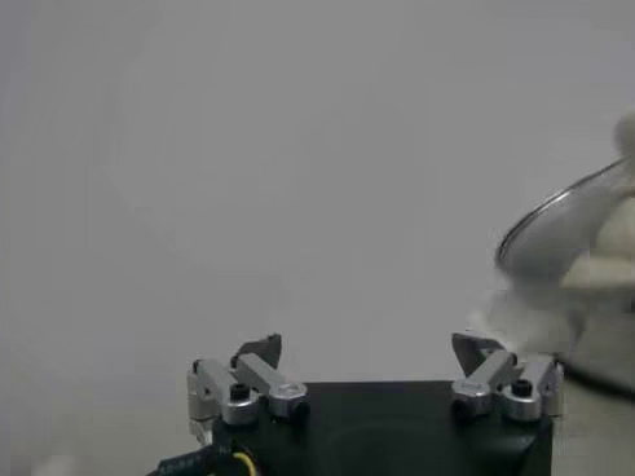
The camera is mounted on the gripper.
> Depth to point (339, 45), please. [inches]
23.0 inches
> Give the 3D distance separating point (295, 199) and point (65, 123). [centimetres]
31.5 centimetres
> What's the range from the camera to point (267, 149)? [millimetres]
589 millimetres
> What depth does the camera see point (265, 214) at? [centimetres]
59.8 centimetres
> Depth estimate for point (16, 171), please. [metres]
0.576 metres
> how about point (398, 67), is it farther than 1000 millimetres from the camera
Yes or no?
no
